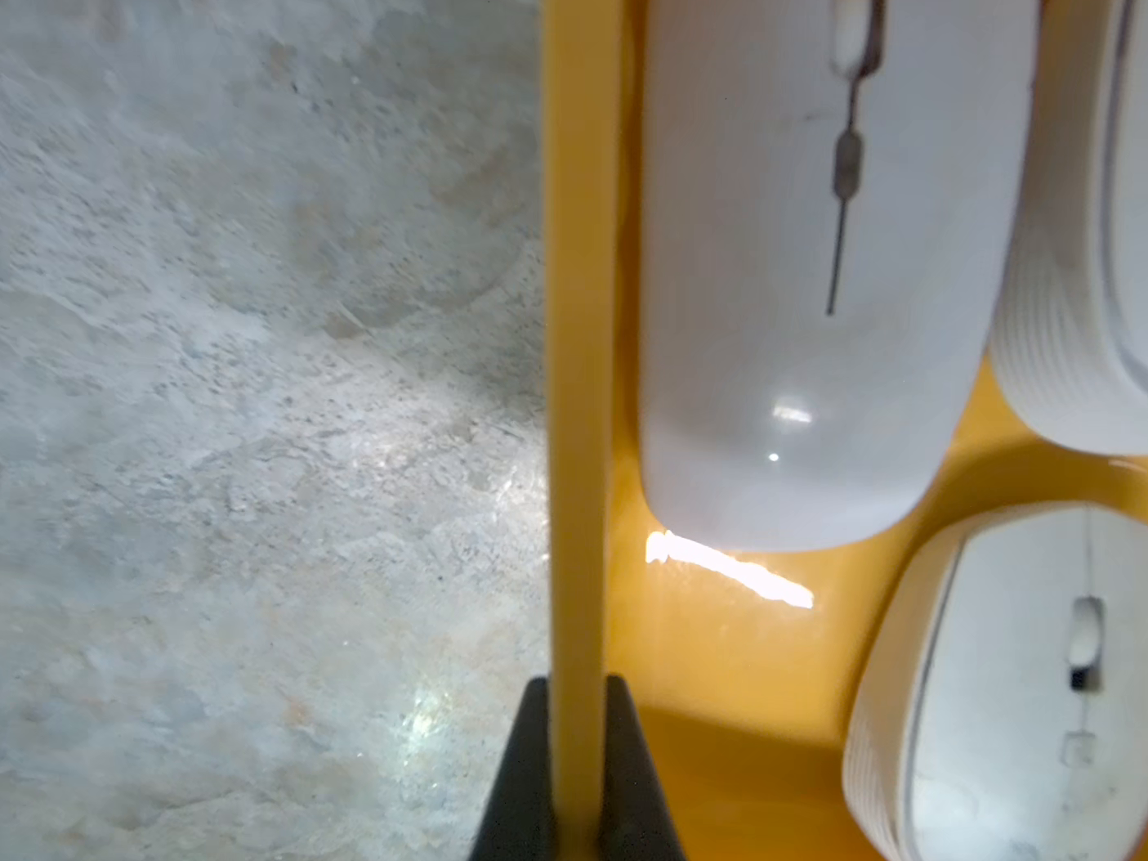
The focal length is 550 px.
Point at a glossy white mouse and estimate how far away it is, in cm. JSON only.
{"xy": [843, 22], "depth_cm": 8.1}
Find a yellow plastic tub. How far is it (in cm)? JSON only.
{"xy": [734, 656], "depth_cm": 14.3}
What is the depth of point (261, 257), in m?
0.12
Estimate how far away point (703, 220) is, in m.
0.09
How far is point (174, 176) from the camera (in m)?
0.12
